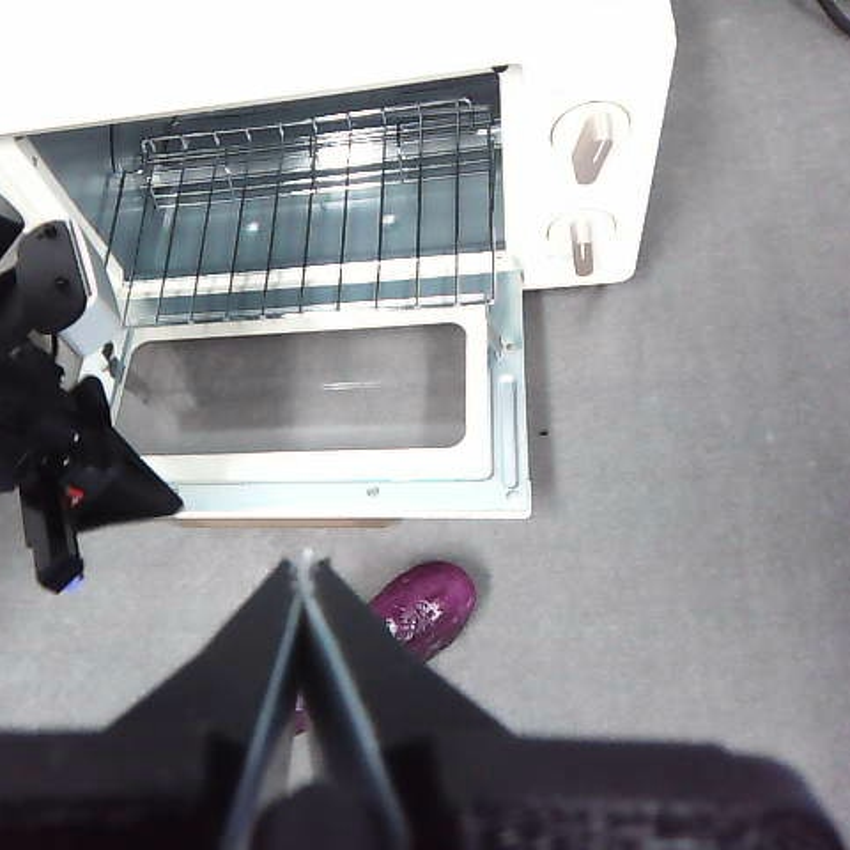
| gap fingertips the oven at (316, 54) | 33 cm |
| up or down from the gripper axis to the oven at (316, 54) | up |
